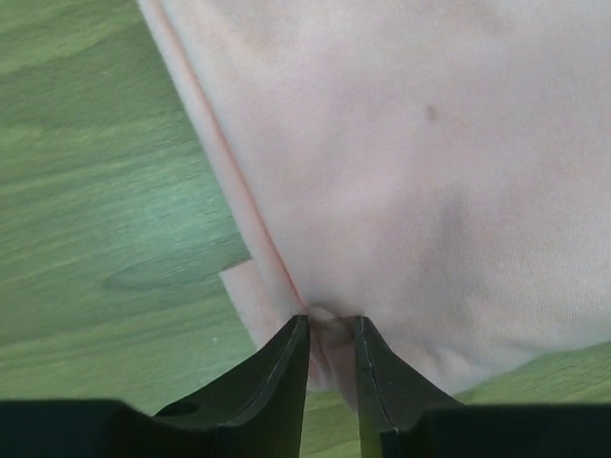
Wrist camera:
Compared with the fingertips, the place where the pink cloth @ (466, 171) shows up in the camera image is higher.
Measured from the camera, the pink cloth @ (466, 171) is 0.144 m away.
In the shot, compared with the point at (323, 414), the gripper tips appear higher.
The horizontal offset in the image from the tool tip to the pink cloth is 0.045 m right.
